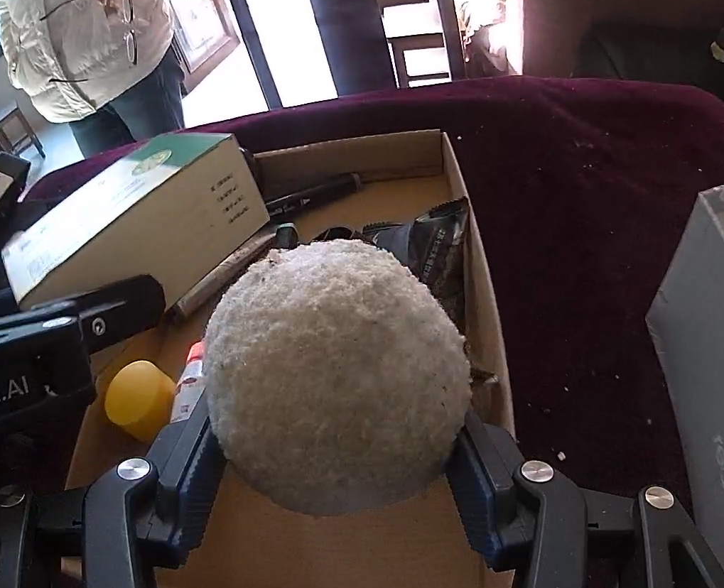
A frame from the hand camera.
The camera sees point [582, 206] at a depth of 11.0 inches.
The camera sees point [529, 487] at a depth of 2.9 inches.
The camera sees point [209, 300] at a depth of 10.8 inches.
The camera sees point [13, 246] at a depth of 5.7 inches.
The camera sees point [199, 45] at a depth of 102.8 inches.
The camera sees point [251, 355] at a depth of 3.2 inches.
